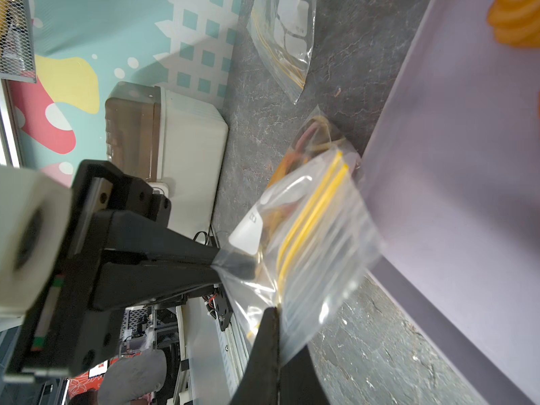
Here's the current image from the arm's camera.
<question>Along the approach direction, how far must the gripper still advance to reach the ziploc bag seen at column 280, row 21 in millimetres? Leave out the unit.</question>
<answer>229</answer>
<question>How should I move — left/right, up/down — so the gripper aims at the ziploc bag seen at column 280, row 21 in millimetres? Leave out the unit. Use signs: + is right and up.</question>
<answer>[2, 134]</answer>
